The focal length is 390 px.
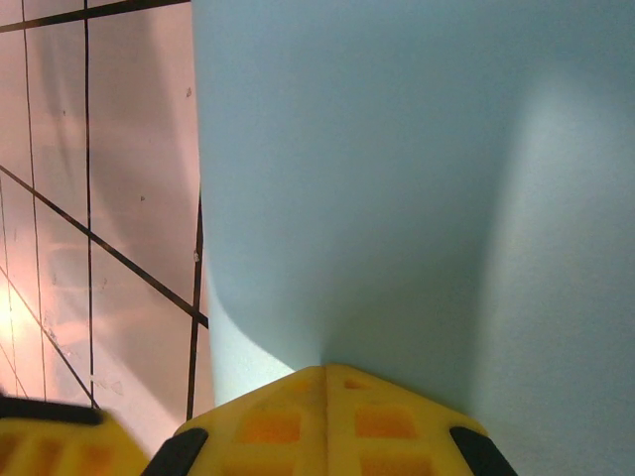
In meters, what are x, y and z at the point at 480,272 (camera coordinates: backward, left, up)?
(-0.068, -0.029, -0.005)

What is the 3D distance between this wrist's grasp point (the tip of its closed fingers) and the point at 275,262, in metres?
0.034

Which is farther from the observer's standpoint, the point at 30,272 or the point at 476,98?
the point at 30,272

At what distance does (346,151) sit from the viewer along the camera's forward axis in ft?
0.275

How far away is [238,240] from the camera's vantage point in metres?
0.113

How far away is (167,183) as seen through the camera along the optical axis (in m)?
0.138

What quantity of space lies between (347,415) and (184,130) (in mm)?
101

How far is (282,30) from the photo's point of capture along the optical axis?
89 mm

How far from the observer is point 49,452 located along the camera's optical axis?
10.6 centimetres

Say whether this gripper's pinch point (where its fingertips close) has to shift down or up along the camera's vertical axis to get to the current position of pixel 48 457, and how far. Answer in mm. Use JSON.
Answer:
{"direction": "down", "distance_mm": 24}

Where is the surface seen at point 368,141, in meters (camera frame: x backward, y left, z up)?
(-0.080, -0.010, 0.021)

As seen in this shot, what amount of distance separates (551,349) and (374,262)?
0.035 metres

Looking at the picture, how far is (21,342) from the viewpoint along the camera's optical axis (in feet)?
1.121

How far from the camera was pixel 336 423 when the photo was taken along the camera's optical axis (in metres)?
0.065

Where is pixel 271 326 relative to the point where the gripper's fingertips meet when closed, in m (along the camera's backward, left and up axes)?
(-0.015, 0.015, 0.011)

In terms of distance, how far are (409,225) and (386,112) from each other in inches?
0.88

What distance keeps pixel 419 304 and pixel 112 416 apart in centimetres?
10.0

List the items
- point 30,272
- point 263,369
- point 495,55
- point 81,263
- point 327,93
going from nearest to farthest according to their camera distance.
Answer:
point 495,55 < point 327,93 < point 263,369 < point 81,263 < point 30,272

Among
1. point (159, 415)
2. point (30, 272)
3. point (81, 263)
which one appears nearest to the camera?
point (159, 415)

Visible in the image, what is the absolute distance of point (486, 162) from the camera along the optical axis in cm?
6.5

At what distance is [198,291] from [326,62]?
85mm

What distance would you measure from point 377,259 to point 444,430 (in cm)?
3.4

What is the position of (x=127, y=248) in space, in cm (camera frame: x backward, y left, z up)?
(-16.7, 8.1, -0.3)

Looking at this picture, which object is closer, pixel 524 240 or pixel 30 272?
pixel 524 240

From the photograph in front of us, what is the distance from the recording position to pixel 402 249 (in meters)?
0.078

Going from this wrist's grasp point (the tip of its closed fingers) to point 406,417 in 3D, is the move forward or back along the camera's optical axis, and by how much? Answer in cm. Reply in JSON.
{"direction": "back", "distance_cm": 2.4}
